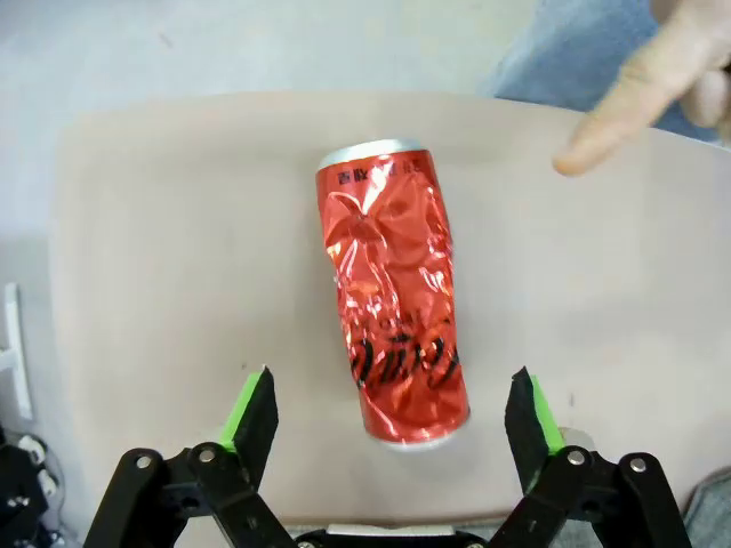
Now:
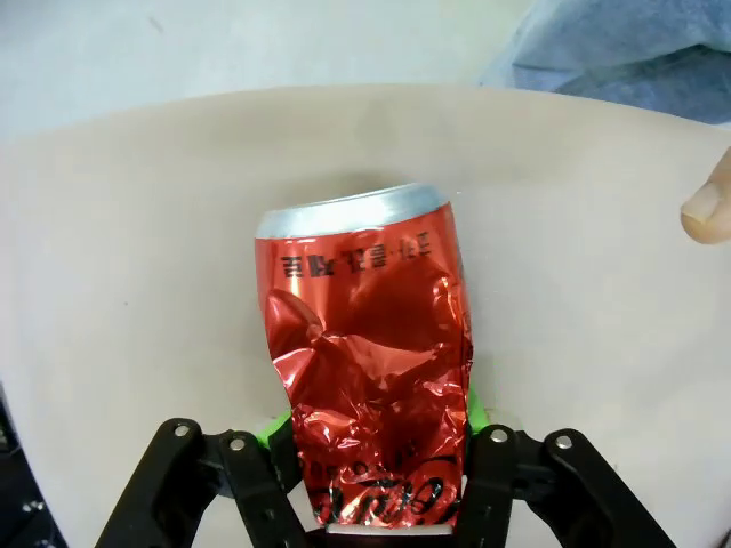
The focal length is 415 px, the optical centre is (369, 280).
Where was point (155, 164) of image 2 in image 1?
[225, 137]
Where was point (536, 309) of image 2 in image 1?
[494, 251]
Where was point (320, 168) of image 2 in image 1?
[344, 146]
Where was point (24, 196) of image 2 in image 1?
[105, 155]
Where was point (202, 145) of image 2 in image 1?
[261, 126]
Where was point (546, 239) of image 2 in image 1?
[500, 200]
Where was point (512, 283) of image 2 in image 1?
[475, 230]
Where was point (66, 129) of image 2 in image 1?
[150, 107]
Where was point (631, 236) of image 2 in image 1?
[565, 202]
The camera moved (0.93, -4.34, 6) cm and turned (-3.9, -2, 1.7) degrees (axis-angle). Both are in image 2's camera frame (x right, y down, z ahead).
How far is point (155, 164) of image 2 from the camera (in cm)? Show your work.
Same point in image 1: (225, 137)
Lens distortion: too large to triangulate
Depth ~ 14.0 cm
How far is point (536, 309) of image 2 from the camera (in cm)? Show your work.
Same point in image 1: (494, 251)
Lens distortion: too large to triangulate
Depth ~ 15.0 cm
